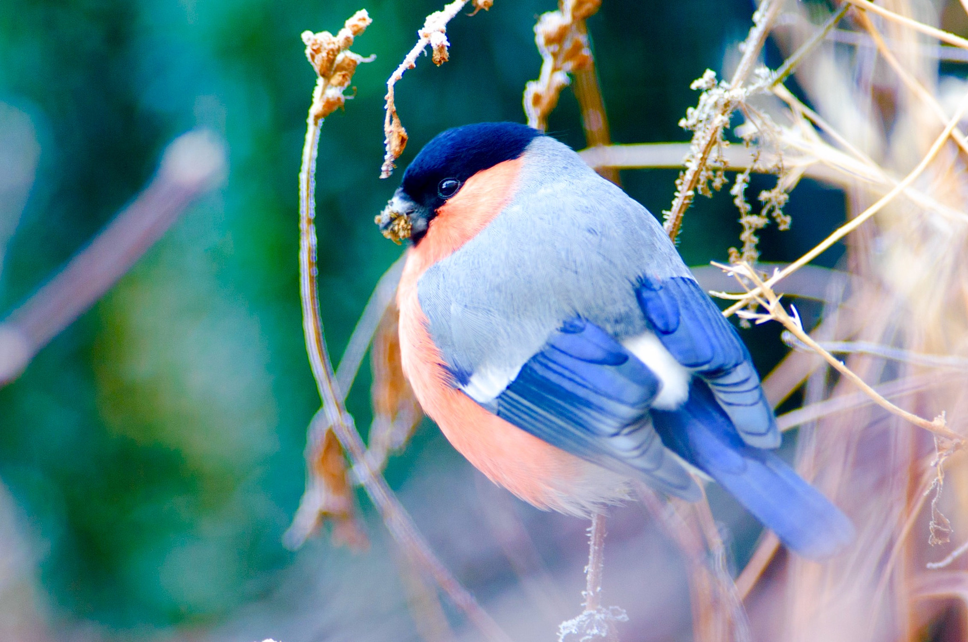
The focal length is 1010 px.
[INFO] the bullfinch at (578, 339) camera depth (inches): 9.3
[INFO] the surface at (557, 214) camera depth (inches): 9.7
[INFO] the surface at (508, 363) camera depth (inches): 9.6
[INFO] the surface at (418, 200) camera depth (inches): 10.6
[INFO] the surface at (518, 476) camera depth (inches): 9.6
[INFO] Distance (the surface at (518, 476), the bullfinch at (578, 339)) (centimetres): 3.7
